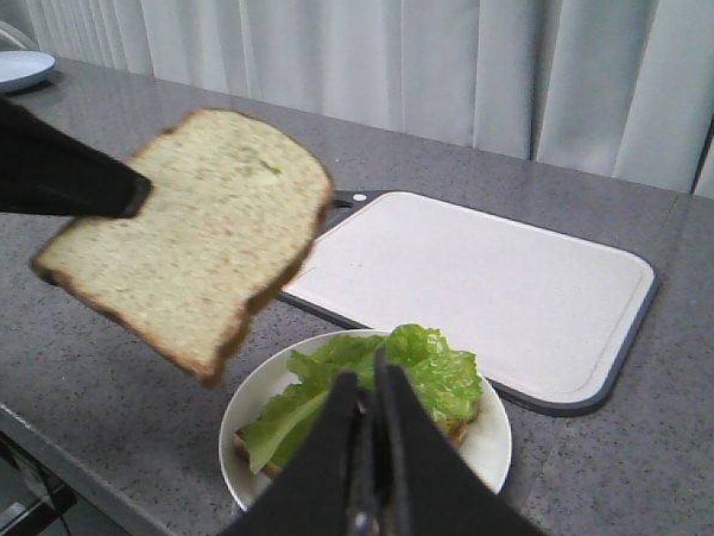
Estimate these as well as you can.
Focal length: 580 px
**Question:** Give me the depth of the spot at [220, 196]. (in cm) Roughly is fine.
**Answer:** 30 centimetres

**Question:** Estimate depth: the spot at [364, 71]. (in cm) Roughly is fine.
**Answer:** 87 centimetres

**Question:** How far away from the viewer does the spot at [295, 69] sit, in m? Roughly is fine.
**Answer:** 0.94 metres

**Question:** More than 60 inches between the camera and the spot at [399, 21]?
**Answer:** no

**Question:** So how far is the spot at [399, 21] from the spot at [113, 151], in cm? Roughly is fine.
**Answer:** 44 centimetres

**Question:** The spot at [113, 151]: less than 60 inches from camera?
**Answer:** yes

